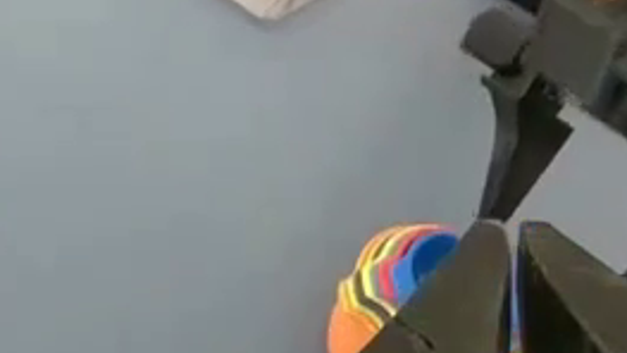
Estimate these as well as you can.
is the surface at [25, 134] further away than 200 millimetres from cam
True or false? true
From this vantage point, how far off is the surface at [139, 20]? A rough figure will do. roughly 48 centimetres
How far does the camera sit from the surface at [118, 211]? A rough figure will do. roughly 39 centimetres
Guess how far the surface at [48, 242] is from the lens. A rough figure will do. roughly 37 centimetres
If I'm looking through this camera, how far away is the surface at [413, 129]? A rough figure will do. roughly 51 centimetres
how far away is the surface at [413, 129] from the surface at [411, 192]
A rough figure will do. roughly 6 centimetres
